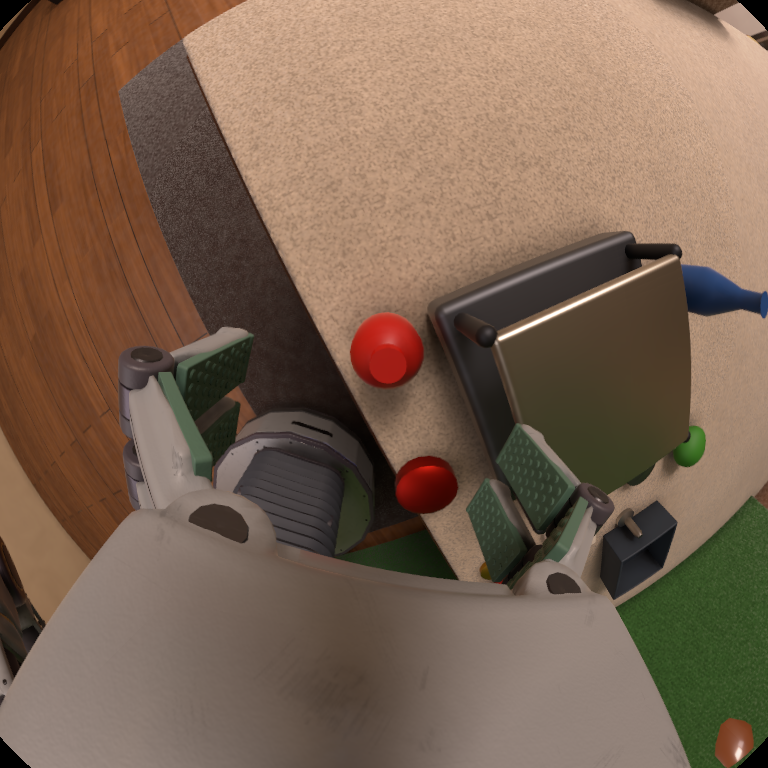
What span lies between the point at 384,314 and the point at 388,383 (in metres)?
0.065

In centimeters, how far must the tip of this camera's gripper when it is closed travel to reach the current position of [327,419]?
96.8

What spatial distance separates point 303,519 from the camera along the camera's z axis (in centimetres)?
69.9

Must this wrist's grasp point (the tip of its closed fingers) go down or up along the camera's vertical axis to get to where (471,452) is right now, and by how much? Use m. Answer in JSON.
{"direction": "down", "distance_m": 0.063}

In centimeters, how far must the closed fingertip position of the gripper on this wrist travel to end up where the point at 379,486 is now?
120.5

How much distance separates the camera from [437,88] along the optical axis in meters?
0.225

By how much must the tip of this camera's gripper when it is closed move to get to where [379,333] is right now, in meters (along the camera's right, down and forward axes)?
(0.001, -0.061, 0.121)

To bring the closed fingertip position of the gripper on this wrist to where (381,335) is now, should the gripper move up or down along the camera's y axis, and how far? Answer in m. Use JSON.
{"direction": "up", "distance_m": 0.059}

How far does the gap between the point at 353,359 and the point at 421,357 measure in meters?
0.058

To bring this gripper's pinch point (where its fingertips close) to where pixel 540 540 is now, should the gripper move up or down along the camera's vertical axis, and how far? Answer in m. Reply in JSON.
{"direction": "down", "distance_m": 0.238}

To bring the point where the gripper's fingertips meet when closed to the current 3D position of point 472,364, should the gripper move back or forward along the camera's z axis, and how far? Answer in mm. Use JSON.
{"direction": "forward", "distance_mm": 140}

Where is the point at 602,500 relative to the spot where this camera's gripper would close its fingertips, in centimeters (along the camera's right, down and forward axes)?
(7.3, 1.6, -5.0)

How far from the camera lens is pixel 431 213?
27.7cm

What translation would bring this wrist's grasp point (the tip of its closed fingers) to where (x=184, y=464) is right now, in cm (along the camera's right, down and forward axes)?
(-2.8, -0.8, -8.4)

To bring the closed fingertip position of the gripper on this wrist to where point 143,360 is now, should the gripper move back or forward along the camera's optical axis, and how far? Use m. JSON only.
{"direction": "back", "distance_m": 0.067}

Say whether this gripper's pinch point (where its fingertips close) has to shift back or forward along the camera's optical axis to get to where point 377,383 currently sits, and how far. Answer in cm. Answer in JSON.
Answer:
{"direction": "forward", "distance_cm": 13.6}

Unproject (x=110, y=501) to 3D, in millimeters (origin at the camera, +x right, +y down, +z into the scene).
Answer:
(-1746, 750, 1369)

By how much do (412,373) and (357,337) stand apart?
0.180 ft

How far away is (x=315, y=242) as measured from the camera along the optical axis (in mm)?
285

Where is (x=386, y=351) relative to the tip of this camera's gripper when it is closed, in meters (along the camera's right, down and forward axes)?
(0.007, -0.045, 0.105)
